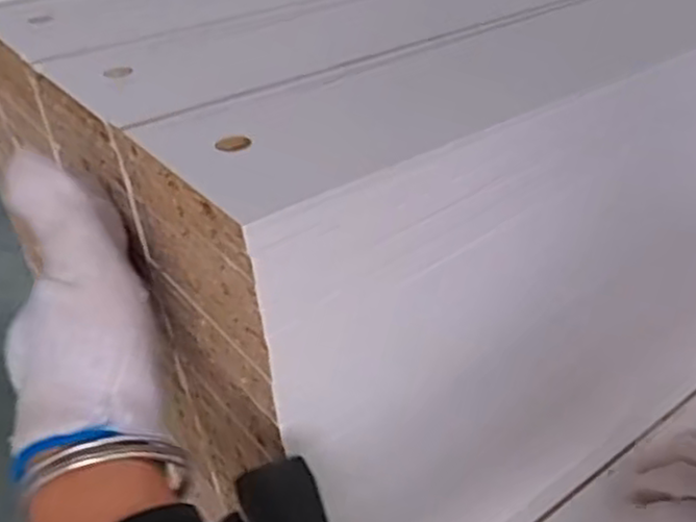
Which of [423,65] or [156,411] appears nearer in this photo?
[156,411]

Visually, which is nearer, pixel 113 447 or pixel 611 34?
pixel 113 447

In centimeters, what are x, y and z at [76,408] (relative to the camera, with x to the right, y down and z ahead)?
(-9.8, 5.4, 27.7)

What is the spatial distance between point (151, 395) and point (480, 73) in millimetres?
262

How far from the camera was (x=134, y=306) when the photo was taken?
11.88 inches

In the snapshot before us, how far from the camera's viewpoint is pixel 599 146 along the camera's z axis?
36.3 cm

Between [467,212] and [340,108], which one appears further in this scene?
[340,108]

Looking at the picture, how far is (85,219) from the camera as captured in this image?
30.9 centimetres

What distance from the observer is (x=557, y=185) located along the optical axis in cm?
35.7

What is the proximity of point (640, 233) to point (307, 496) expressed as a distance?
0.862ft

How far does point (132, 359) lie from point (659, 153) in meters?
0.305

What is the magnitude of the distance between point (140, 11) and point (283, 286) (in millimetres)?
338

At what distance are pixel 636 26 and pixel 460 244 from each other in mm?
266

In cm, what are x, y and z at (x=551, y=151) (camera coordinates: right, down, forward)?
(9.8, -5.3, 34.2)

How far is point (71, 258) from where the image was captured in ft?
0.985

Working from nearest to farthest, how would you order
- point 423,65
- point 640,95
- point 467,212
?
point 467,212
point 640,95
point 423,65

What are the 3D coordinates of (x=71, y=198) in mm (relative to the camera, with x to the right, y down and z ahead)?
(-111, -25, 312)

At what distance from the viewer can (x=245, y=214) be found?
1.447ft

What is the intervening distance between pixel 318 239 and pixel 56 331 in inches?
4.07

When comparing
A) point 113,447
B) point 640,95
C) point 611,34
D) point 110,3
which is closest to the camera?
point 113,447

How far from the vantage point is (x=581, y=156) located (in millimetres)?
358

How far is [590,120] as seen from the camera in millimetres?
348

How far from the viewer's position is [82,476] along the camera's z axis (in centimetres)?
26.5
